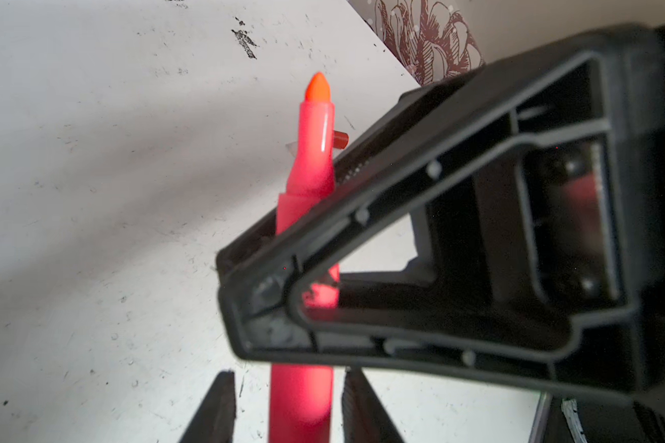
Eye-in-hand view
lateral gap from the jaws to the pink pen seen at (307, 175) (inches; positive means left)	-0.2
vertical end effector jog to the pink pen seen at (307, 175) in wrist frame (inches; count up as positive)	2.1
fingertip plane to the pink pen seen at (307, 175) (inches)	0.6
